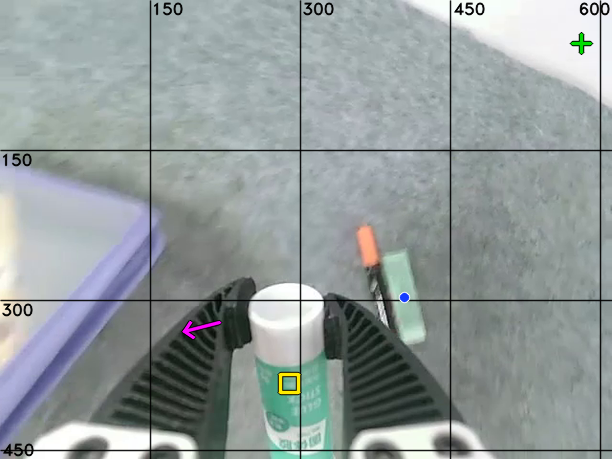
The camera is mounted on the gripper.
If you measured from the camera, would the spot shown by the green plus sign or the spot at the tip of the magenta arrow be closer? the spot at the tip of the magenta arrow
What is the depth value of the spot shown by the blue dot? 298 mm
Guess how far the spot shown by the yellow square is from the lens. 121 mm
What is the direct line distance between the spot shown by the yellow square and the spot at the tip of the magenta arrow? 35 mm
